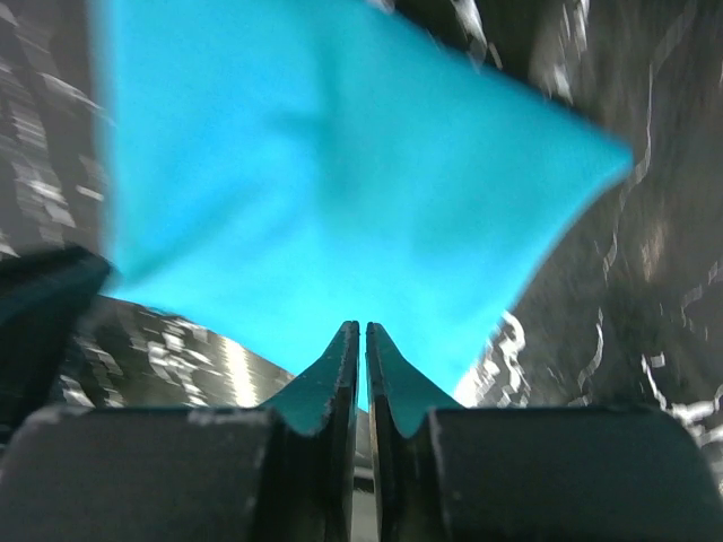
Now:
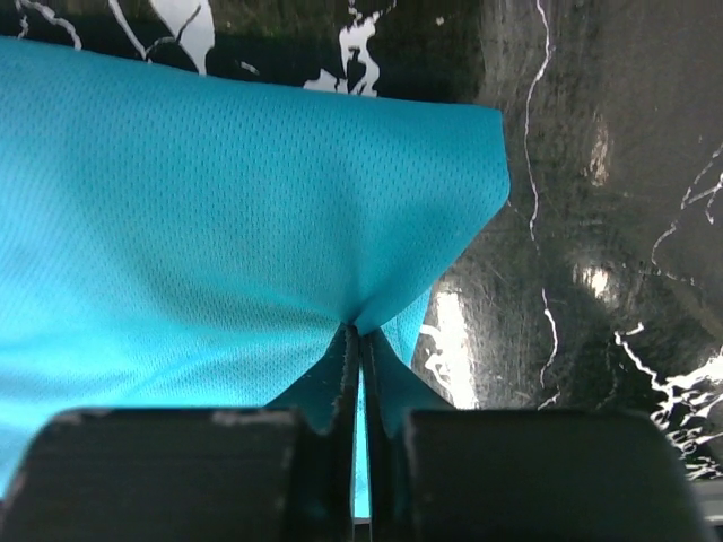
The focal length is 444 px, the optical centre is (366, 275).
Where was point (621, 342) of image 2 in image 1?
[646, 367]
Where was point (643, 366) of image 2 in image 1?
[657, 390]
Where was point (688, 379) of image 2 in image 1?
[688, 409]
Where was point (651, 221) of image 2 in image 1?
[685, 282]
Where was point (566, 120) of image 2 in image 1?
[645, 204]
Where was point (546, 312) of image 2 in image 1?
[598, 329]
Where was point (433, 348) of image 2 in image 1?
[511, 336]
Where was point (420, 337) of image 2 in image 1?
[506, 325]
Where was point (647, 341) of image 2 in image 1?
[665, 373]
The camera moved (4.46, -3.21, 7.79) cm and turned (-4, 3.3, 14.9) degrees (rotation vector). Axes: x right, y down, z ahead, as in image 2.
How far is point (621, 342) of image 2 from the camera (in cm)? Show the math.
Match in image 1: (646, 367)
Lens distortion: small
Without the rotation = (646, 367) rotated by (4, -3.3, -14.9) degrees = (620, 264)
Shift in y = 264 - 342 = -78 px
Pixels from centre = 264 - 275 = -11 px
Depth = (focal length * move down - pixels from centre * move ahead) / shift = (444 * (-3.21) - (-11) * 7.79) / (-78) = (-1425.24 - (-85.69)) / (-78) = -1339.55 / (-78) = 17.2 cm
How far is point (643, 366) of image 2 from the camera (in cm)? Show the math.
Match in image 1: (657, 390)
Lens distortion: small
Without the rotation = (657, 390) rotated by (4, -3.3, -14.9) degrees = (634, 283)
Shift in y = 283 - 366 = -83 px
Pixels from centre = 283 - 275 = 8 px
Depth = (focal length * move down - pixels from centre * move ahead) / shift = (444 * (-3.21) - 8 * 7.79) / (-83) = (-1425.24 - 62.32) / (-83) = -1487.56 / (-83) = 17.9 cm
